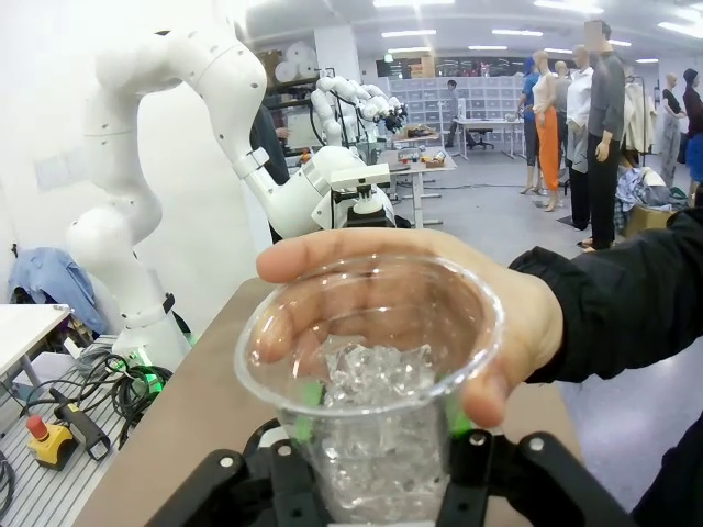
What's farther from the viewpoint: the spot at (x=600, y=198) or the spot at (x=268, y=490)?

The spot at (x=600, y=198)

Judging by depth only, is the spot at (x=408, y=407) nearer to the viewer than the spot at (x=167, y=135)? Reply YES or NO.

YES

How much extra distance from the camera does the spot at (x=240, y=216) have compared with the spot at (x=235, y=144)? Roughly is fine.

1.1 meters

Give me the range from the camera to the spot at (x=49, y=360). Roughly is fine.

1.2 meters

Length of the straight line joining the spot at (x=408, y=407) and the spot at (x=167, y=135)? Roughly is fine.

1.8 meters

